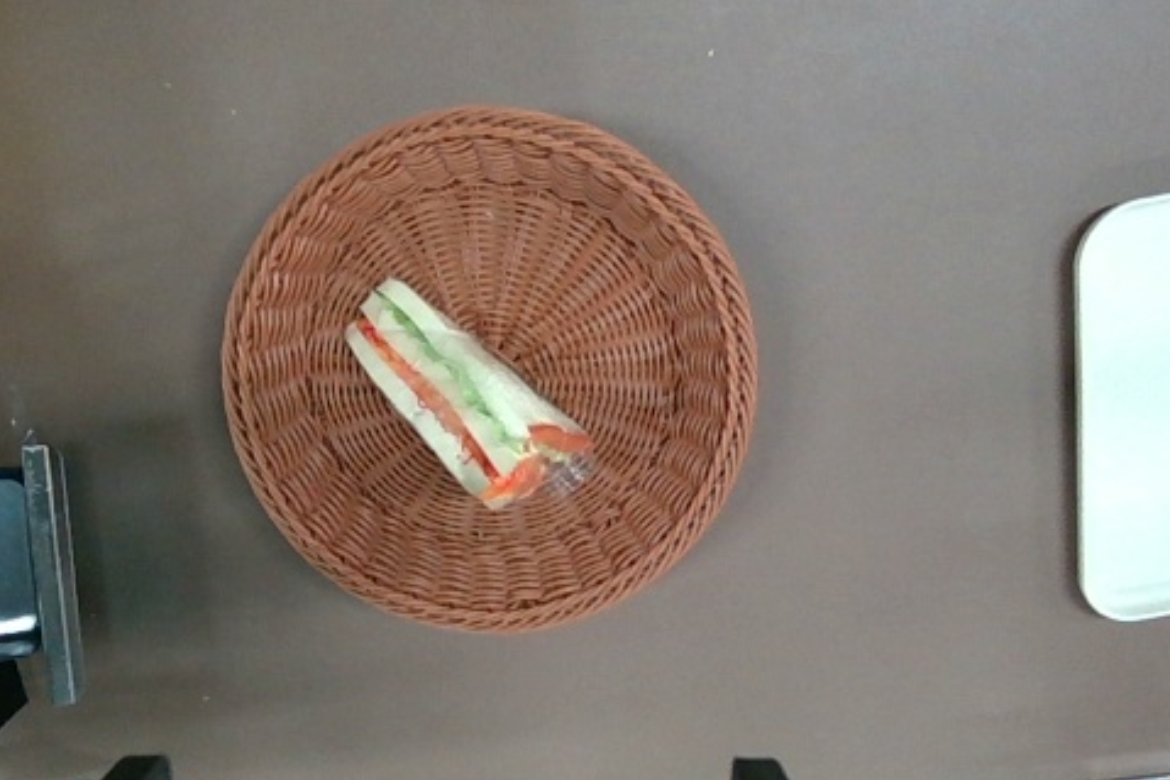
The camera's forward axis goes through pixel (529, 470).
How is the sandwich positioned relative to the camera? Give its x, y, z in millimetres, where the axes are x right, y up, z backward.
=> (-32, 36, -477)
